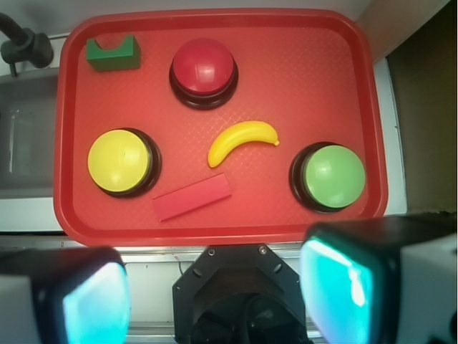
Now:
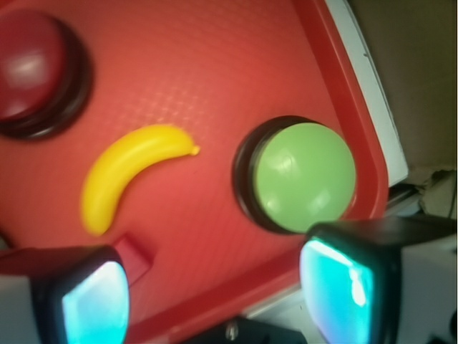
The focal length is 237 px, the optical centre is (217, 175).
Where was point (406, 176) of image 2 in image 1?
[404, 214]
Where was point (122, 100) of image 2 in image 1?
[246, 105]
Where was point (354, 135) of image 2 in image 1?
[372, 169]
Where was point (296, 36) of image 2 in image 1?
[353, 103]
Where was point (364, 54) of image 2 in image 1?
[395, 126]
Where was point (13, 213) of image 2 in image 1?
[168, 139]
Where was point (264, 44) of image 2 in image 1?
[332, 101]
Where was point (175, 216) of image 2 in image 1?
[251, 175]
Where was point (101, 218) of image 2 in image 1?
[217, 158]
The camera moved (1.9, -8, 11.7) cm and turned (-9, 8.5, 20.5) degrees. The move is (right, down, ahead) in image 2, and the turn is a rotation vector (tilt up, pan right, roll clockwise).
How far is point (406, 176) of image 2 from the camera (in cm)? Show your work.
In image 1: (404, 214)
Lens distortion: too large to triangulate
Estimated depth ≈ 20.9 cm
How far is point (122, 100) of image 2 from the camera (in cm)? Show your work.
In image 1: (246, 105)
Lens distortion: small
Without the rotation = (246, 105) rotated by (9, -8.5, -20.5) degrees = (177, 63)
Parallax in x = 177 - 122 = 55 px
Pixels from centre = 177 - 217 = -40 px
Depth = (focal length × move right - pixels from centre × move ahead) / parallax = (237 × 1.9 - (-40) × 11.7) / 55 = (450.3 - (-468)) / 55 = 918.3 / 55 = 16.7 cm
